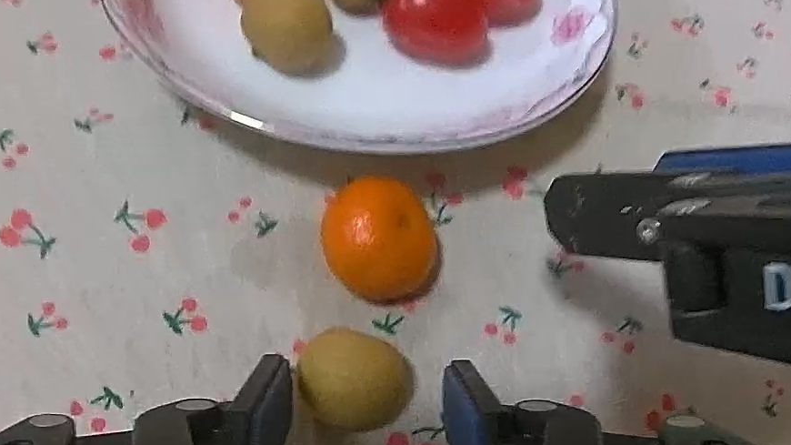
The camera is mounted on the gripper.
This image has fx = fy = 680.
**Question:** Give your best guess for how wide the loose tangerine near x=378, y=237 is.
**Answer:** It's about 3.2 centimeters across.

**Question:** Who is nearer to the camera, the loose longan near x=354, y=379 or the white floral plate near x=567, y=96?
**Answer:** The loose longan.

